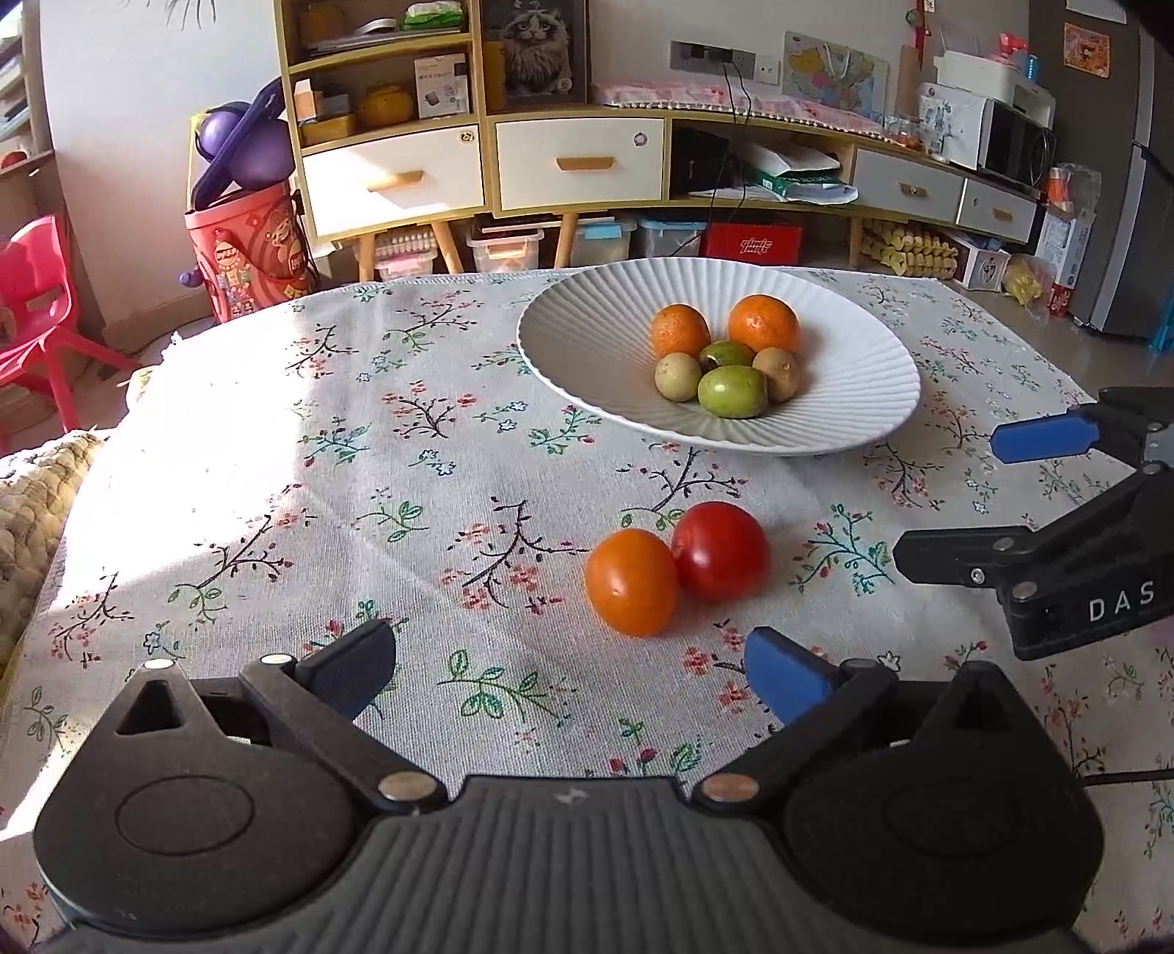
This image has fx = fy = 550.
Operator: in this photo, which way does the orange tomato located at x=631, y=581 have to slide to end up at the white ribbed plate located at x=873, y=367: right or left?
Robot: Right.
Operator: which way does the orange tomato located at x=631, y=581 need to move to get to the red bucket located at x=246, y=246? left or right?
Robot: Left.
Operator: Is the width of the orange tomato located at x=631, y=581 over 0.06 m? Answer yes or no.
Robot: No.
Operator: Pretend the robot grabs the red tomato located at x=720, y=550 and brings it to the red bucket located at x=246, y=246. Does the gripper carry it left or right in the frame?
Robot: Left.
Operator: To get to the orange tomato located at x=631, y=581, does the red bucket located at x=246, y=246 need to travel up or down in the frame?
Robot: Down.
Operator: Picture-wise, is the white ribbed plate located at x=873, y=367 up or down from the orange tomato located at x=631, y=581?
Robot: Up.
